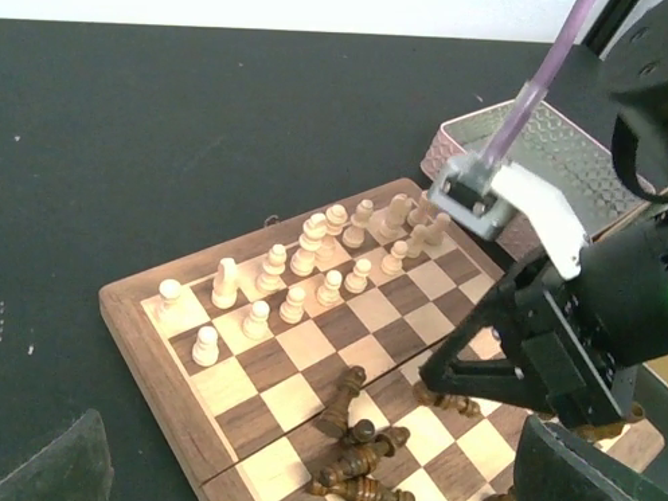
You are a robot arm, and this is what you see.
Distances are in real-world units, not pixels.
Can you measure point column 3, row 10 to point column 268, row 331?
Answer: 492 millimeters
distance from camera to point column 3, row 10?
Answer: 557 millimeters
how far point column 200, row 431 from point column 389, row 28
Answer: 643 millimeters
Find the distance between point column 445, row 176 and the camera.
Answer: 249 millimeters
Measured from the camera, is point column 96, row 207 farther than point column 268, row 331?
Answer: Yes
Give me the range from the camera to point column 200, row 431.
Answer: 291 millimeters
